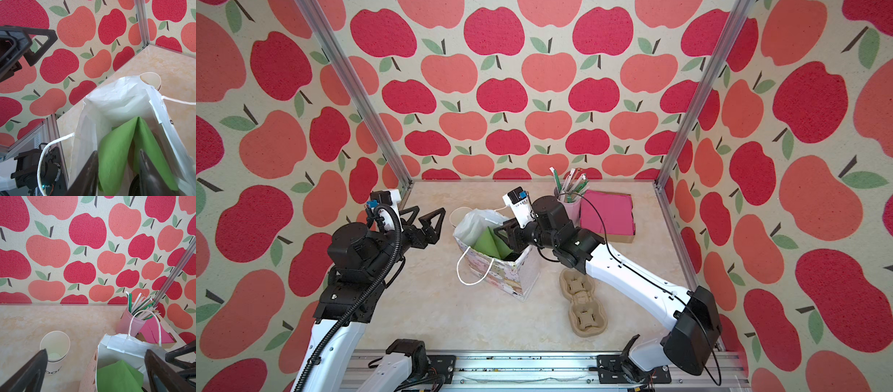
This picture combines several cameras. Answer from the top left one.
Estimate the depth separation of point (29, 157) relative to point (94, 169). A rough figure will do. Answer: ~28 cm
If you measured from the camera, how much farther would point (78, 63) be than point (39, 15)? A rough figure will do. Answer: ~16 cm
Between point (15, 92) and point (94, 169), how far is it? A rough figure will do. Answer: ~62 cm
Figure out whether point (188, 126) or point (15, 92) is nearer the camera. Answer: Point (188, 126)
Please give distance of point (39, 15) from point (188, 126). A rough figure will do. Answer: ~66 cm
